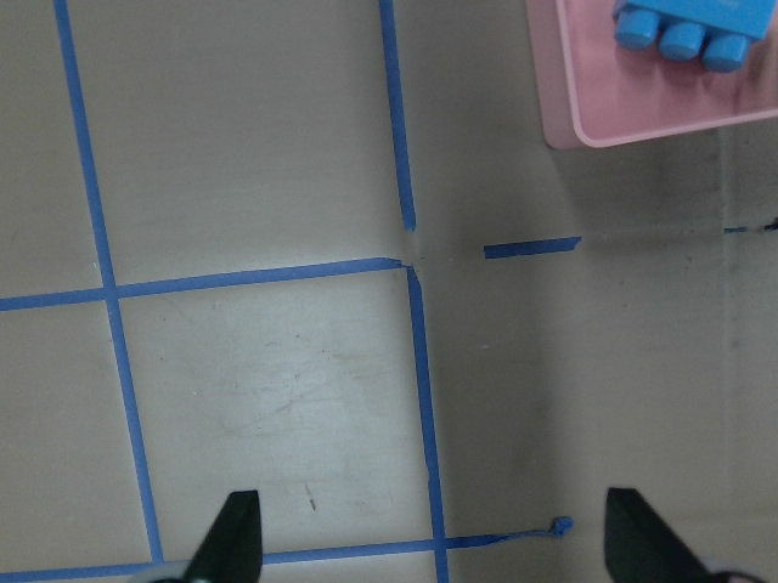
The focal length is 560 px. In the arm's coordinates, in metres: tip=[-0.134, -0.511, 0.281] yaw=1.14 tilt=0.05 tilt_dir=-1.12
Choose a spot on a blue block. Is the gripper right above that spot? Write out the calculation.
Blue block: at (681, 26)
Spot straight below the gripper: (419, 314)
Error right in the picture ≈ 0.153 m
Error up in the picture ≈ 0.186 m
Picture right, in the arm's axes = (cos(yaw), sin(yaw)) = (cos(1.14), sin(1.14)) = (0.418, 0.909)
Picture up, in the arm's axes = (-sin(yaw), cos(yaw)) = (-0.909, 0.418)
Move = error right * picture right + error up * picture up = 0.153 * (0.418, 0.909) + 0.186 * (-0.909, 0.418) = (-0.105, 0.217) m
Goal = tip + move = (-0.134, -0.511) + (-0.105, 0.217) = (-0.239, -0.294) m
Distance to move = sqrt((-0.105)^2 + 0.217^2) = 0.241 m
Lined up (within 0.02 m)? 0.241 >= 0.02, so no
